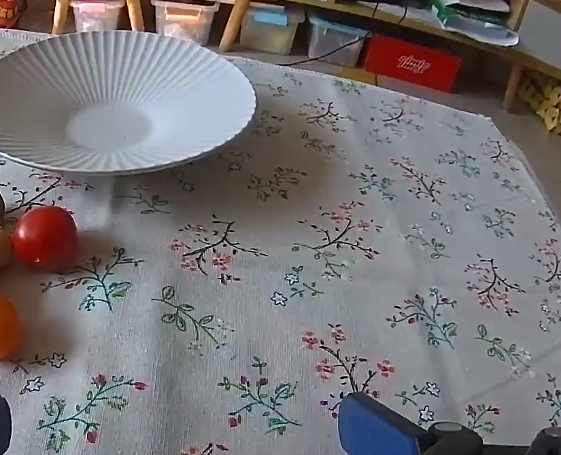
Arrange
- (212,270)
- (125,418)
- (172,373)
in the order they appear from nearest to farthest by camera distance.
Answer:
(125,418)
(172,373)
(212,270)

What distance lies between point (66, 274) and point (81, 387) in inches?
2.96

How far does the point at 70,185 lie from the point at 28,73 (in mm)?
126

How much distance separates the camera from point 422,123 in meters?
0.506

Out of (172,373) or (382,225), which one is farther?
(382,225)

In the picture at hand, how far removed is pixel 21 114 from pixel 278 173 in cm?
19.5

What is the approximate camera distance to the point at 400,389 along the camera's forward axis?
0.258 meters

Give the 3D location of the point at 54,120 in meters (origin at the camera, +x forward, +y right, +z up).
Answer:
(0.347, -0.166, 0.084)

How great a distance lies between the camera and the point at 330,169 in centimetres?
39.6

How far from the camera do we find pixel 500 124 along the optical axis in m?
1.382

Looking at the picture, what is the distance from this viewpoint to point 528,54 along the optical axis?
4.207 feet

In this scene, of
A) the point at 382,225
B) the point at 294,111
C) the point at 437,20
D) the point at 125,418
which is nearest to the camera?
the point at 125,418

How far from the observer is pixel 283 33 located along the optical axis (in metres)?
1.286

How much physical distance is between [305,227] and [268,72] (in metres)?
0.230

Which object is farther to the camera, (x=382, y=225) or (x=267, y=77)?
(x=267, y=77)

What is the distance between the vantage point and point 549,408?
271 mm

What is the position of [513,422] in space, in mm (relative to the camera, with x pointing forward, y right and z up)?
(259, 142, -107)

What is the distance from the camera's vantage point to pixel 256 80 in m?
0.484

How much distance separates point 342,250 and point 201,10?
3.525 ft

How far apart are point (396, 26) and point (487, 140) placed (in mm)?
902

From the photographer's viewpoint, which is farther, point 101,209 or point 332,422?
point 101,209

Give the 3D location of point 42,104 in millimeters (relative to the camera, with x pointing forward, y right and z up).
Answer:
(350, -177, 99)

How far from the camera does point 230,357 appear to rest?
0.814ft
